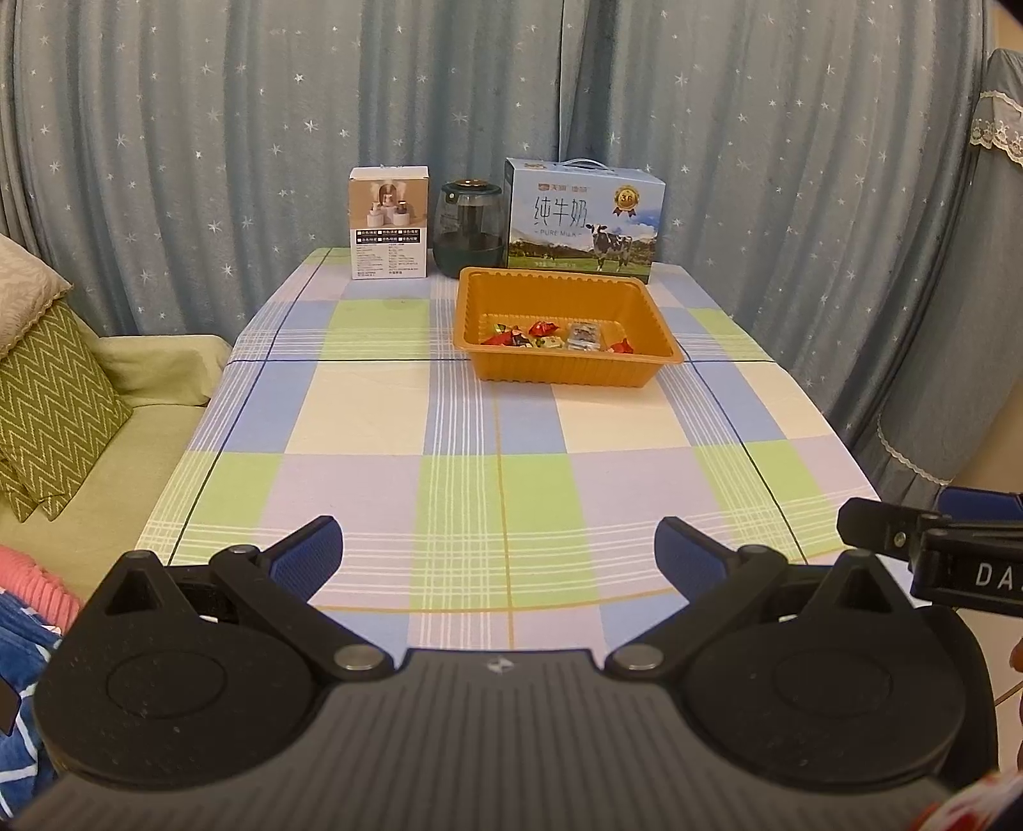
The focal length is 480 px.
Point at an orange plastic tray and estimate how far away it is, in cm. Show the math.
Location: (563, 369)
Opposite edges: (455, 322), (671, 334)
Size in pixels = sqrt((671 - 455)^2 + (334 - 322)^2) = 216 px
Actual size ≈ 27.2 cm
Depth = focal length * actual size / size in pixels = 480 * 27.2 / 216 = 60.4 cm
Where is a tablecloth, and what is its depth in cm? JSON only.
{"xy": [486, 473], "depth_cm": 45.9}
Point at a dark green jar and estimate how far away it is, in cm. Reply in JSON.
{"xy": [468, 227], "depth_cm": 77.2}
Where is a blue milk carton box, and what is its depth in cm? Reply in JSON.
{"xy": [585, 221], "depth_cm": 78.0}
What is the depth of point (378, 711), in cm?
4.9
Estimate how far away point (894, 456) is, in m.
1.09
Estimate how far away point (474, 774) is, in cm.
4.0
